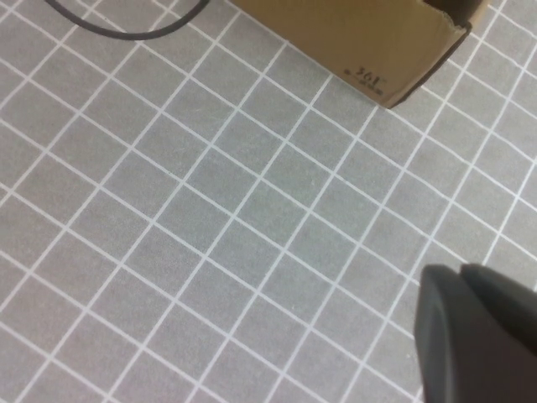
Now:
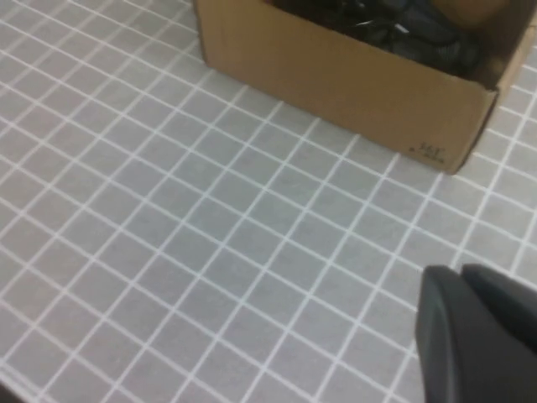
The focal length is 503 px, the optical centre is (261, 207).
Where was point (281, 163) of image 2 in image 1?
[185, 75]
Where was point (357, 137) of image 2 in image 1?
[285, 46]
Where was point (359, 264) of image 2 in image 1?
[269, 220]
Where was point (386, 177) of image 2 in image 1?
[312, 108]
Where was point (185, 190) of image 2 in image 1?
[53, 103]
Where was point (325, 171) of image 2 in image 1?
[240, 93]
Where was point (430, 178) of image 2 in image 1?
[362, 113]
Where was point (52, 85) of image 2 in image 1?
out of view
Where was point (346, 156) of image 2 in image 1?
[269, 74]
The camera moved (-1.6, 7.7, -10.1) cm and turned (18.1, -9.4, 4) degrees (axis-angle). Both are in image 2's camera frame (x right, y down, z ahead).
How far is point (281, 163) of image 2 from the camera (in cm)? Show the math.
In image 1: (185, 75)
Lens distortion: small
With the camera's turn undone = (185, 75) rotated by (-18.1, 9.4, -4) degrees = (267, 240)
Disparity in y = 240 - 163 = 77 px
Pixels from centre = 240 - 207 = 33 px
Depth = (focal length * move down - pixels from centre * move ahead) / disparity = (503 * 7.7 - 33 * (-10.1)) / 77 = (3873.1 - (-333.3)) / 77 = 4206.4 / 77 = 54.6 cm
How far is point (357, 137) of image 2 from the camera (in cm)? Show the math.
In image 1: (285, 46)
Lens distortion: small
With the camera's turn undone = (285, 46) rotated by (-18.1, 9.4, -4) degrees = (361, 205)
Disparity in y = 205 - 137 = 68 px
Pixels from centre = 205 - 207 = -2 px
Depth = (focal length * move down - pixels from centre * move ahead) / disparity = (503 * 7.7 - (-2) * (-10.1)) / 68 = (3873.1 - 20.2) / 68 = 3852.9 / 68 = 56.7 cm
